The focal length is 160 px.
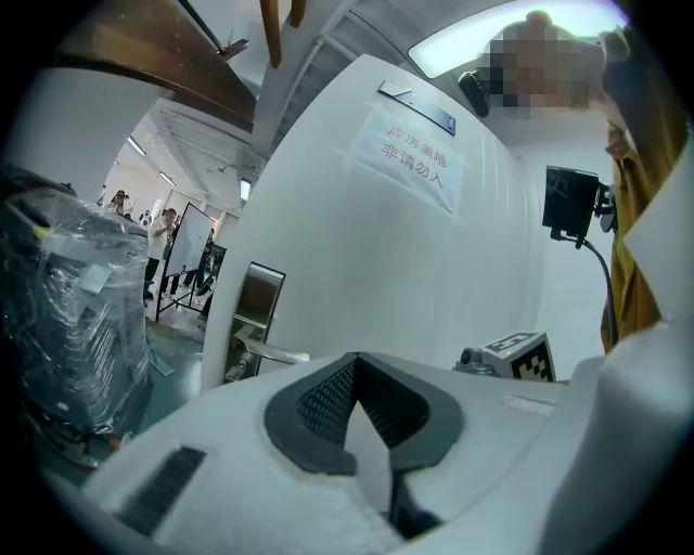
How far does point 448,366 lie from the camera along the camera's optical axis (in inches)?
15.68

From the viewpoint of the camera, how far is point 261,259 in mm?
288

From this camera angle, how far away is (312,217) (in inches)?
12.12

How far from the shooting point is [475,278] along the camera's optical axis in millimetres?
414

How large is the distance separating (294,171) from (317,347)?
365 mm

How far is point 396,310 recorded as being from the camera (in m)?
0.352

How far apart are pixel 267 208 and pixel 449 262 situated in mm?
444

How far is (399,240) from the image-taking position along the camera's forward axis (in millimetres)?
351

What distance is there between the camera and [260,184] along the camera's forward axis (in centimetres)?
28.4

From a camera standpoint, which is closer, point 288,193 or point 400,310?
point 288,193

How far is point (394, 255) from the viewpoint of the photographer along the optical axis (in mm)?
348

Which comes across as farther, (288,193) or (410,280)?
(410,280)

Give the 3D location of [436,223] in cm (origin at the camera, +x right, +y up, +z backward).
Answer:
(22.4, 13.2, -37.5)

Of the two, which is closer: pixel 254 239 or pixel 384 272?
pixel 254 239

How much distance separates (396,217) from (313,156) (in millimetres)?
226

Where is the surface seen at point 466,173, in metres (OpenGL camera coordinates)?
(0.383, 0.328, -0.408)

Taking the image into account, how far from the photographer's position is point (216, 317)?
0.865 ft

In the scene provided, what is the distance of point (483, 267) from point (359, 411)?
1.771ft

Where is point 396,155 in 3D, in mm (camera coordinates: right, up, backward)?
(121, 301, -346)

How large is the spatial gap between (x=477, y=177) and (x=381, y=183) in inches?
15.77

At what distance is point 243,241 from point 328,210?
176 millimetres
